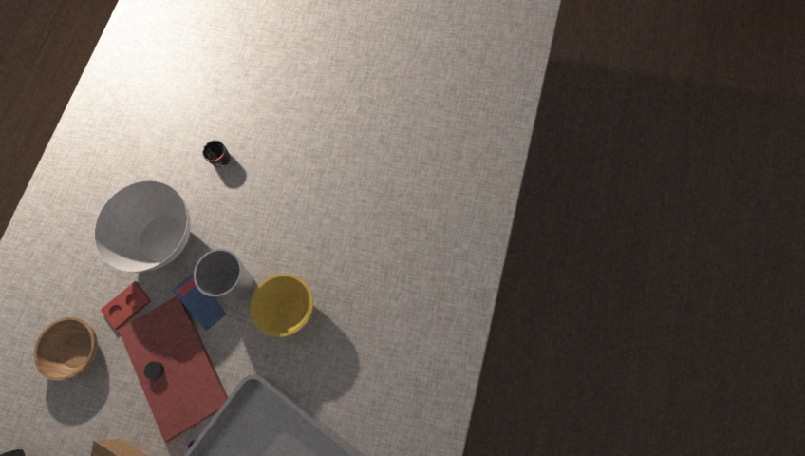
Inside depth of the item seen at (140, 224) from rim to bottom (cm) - 7.4 cm
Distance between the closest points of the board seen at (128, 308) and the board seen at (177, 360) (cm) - 0.8 cm
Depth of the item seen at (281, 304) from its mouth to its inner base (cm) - 4.6 cm
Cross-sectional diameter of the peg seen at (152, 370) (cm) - 2.8 cm
